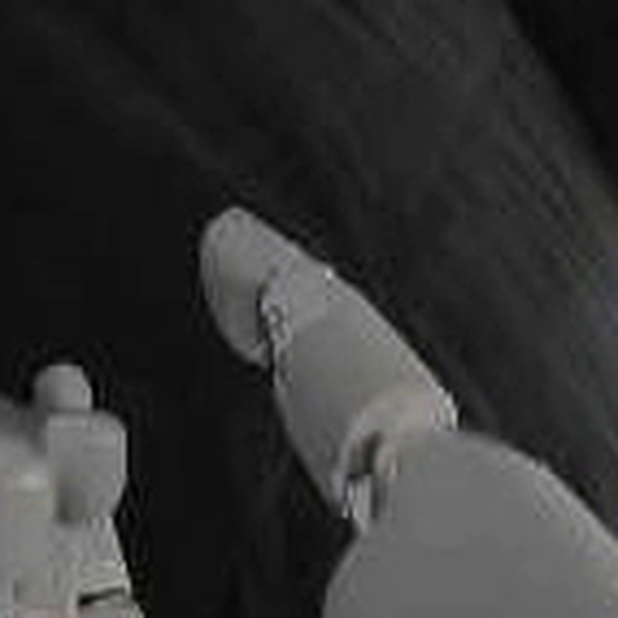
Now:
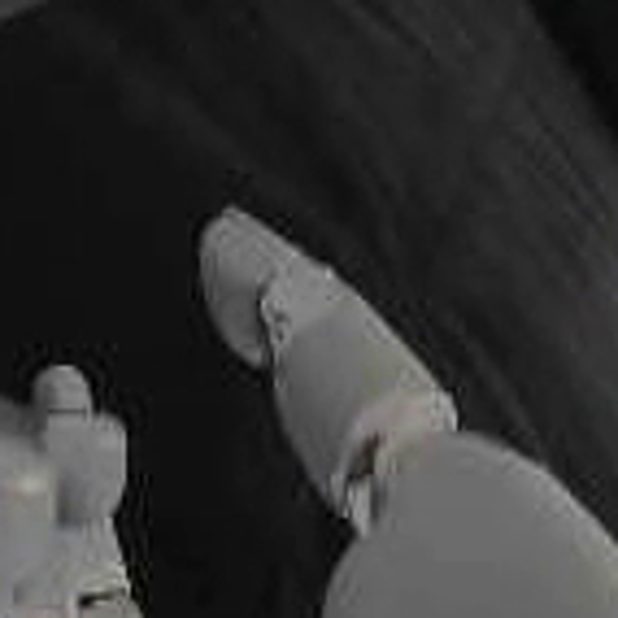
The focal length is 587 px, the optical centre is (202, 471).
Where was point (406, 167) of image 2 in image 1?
[382, 170]
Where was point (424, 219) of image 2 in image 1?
[398, 223]
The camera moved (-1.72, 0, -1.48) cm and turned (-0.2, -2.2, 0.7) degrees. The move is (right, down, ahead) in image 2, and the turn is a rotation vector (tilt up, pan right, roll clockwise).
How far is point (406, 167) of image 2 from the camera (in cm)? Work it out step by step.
Match in image 1: (382, 170)
Lens distortion: too large to triangulate
Estimated depth: about 112.9 cm
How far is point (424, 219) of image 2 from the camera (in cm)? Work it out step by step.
Match in image 1: (398, 223)
Lens distortion: too large to triangulate
Estimated depth: about 110.8 cm
